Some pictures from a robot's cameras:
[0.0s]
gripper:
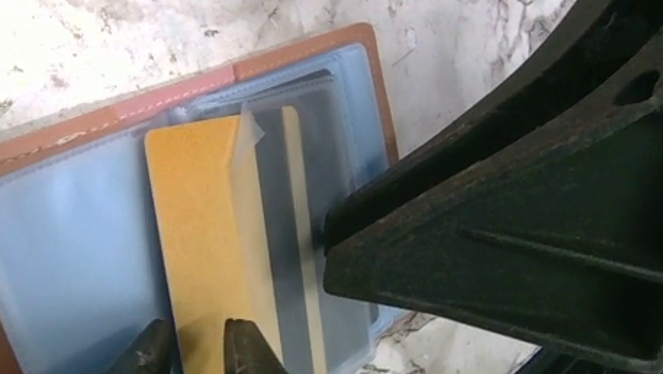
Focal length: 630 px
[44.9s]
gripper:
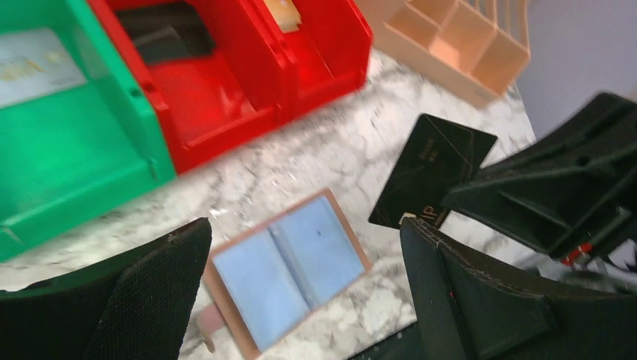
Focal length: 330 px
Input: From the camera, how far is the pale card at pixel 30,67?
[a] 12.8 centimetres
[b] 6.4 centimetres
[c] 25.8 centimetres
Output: c
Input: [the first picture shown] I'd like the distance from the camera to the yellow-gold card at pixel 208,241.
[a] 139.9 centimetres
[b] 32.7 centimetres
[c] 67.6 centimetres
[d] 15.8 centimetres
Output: d
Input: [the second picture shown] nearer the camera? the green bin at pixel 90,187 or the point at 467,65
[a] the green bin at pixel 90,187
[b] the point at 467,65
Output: a
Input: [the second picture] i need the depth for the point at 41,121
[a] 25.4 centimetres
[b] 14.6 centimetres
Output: a
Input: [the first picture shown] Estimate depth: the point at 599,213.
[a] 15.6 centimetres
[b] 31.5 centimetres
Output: a
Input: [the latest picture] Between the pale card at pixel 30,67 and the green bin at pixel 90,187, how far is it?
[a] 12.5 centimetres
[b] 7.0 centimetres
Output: a
